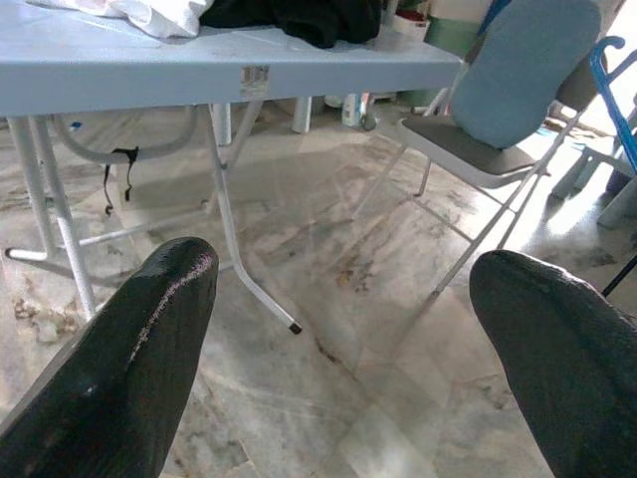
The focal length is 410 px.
- further back: the surface at x=442, y=344 or the surface at x=340, y=230: the surface at x=340, y=230
- further back: the surface at x=43, y=206 or the surface at x=537, y=317: the surface at x=43, y=206
- further back: the surface at x=235, y=27 or the surface at x=196, y=251: the surface at x=235, y=27
